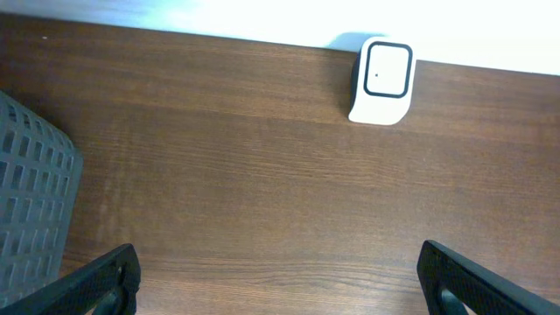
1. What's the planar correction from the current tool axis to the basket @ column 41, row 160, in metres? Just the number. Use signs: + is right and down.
-0.299, 0.084
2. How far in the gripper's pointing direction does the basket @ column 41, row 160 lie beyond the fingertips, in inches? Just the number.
9.5
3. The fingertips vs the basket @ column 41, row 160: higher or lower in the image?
lower
